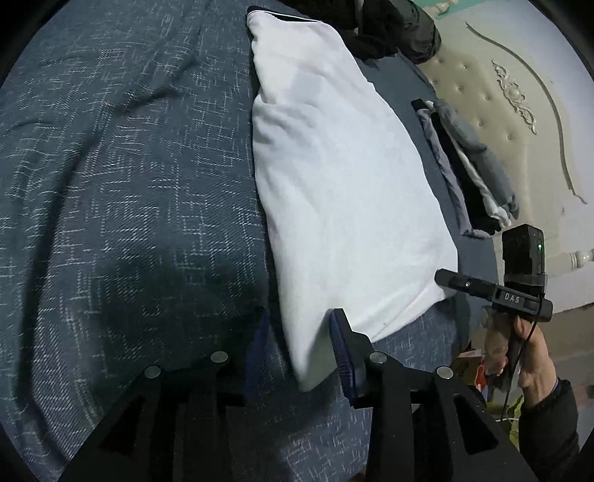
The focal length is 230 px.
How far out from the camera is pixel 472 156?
352mm

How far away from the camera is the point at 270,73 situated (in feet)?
0.484

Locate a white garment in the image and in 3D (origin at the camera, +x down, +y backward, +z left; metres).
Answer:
(342, 178), at (-0.051, -0.153, -0.032)

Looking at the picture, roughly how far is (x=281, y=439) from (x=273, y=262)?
105 mm

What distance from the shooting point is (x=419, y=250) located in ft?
0.630

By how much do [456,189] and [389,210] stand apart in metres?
0.353

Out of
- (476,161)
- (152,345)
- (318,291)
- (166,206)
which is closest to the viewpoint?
(152,345)

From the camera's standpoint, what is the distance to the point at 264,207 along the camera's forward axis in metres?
0.129

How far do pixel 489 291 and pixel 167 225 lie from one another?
27.6 cm

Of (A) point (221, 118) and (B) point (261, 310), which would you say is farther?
(A) point (221, 118)

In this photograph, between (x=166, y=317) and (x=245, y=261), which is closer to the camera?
(x=166, y=317)

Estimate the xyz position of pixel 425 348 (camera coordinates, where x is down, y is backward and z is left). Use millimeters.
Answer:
(105, -203, -139)

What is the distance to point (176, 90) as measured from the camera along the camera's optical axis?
0.364 ft

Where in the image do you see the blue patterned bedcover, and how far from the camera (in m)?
[130,185], 0.089 m

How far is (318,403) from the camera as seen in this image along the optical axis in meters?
0.117

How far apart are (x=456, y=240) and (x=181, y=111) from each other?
0.435m

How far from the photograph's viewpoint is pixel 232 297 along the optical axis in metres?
0.108

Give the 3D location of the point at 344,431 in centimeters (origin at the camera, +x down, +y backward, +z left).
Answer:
(12.8, -12.2, -3.3)

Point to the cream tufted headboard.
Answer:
[501, 92]

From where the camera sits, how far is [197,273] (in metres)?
0.101
